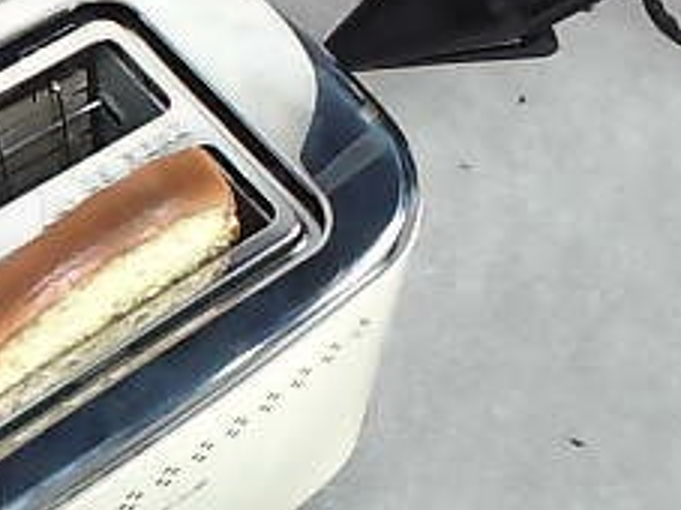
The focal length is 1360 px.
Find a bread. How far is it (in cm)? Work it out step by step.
Location: (163, 223)
Opposite edges: (33, 241), (99, 334)
Size in the image = sqrt((99 - 33)**2 + (334 - 241)**2) = 114 px
Real size ~ 3.2 cm
Depth = focal length * real size / size in the image = 1360 * 3.2 / 114 = 38.2 cm
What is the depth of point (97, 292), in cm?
38.1
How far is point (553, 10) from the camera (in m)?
0.52
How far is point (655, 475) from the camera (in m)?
0.58
